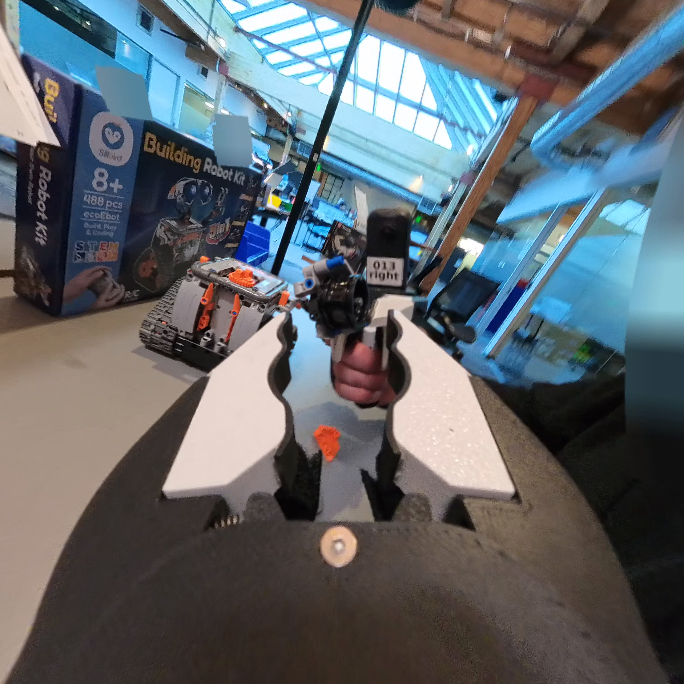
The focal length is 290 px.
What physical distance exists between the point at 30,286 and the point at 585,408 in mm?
638

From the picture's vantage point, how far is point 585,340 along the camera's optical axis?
373.0 centimetres

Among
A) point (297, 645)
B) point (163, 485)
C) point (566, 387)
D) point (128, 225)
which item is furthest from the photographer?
point (566, 387)

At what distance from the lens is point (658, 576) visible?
0.604 feet

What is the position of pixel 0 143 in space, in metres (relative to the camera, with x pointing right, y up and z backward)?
(-3.668, 2.138, -3.153)

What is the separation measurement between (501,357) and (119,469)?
4933 mm

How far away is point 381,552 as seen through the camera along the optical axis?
4.8cm

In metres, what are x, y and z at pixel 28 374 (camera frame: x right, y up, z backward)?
(-0.266, -0.028, -0.248)

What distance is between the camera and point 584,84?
3.012m

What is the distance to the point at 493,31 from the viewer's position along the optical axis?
3100mm

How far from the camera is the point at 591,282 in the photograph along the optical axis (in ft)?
12.047

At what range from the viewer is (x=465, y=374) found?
0.304 feet

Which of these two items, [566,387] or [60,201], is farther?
[566,387]

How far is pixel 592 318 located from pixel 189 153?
458.6 centimetres

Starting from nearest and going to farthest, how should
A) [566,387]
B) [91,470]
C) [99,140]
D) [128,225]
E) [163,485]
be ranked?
1. [163,485]
2. [91,470]
3. [99,140]
4. [128,225]
5. [566,387]

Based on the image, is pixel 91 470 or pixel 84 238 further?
pixel 84 238

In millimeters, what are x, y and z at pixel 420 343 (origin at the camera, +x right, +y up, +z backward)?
(29, -1, -106)

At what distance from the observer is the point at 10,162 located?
3.025 metres

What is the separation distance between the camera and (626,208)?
11.596 ft

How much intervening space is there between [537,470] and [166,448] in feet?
0.280

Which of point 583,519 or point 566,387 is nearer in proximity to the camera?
point 583,519

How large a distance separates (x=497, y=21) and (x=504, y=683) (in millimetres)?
4753
